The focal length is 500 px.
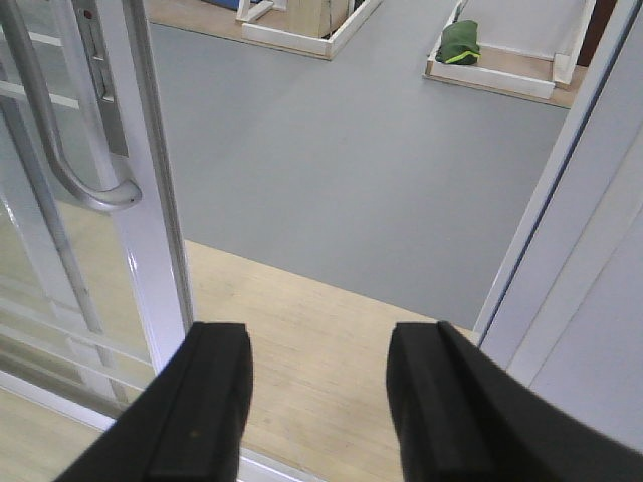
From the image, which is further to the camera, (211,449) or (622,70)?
(622,70)

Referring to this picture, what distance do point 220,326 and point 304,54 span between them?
9.307ft

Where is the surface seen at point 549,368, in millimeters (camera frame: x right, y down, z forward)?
(236, 145, 515)

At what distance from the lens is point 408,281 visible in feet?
4.990

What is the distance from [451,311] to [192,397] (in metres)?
1.428

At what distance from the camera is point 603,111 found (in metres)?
0.358

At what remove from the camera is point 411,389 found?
98 mm

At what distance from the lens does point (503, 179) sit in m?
1.994

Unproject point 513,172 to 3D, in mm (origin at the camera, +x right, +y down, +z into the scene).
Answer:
(794, -225, 2037)

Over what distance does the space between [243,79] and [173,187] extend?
206.5 cm

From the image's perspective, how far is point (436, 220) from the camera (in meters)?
1.761

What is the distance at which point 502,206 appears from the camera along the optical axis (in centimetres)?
185.6

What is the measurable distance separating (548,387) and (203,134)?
5.937 feet

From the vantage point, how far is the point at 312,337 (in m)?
1.308

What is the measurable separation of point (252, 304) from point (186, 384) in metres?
1.307

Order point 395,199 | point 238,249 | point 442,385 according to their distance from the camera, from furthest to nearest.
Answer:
point 395,199, point 238,249, point 442,385

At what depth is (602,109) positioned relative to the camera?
1.172ft

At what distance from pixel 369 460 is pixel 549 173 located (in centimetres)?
83.6

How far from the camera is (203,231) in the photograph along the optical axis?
5.350ft

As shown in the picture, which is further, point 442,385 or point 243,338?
point 243,338

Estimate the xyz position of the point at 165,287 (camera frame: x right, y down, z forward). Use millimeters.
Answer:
(-208, 82, 670)

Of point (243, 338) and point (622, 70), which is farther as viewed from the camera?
point (622, 70)

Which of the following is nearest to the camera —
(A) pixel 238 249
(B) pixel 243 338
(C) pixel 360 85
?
(B) pixel 243 338
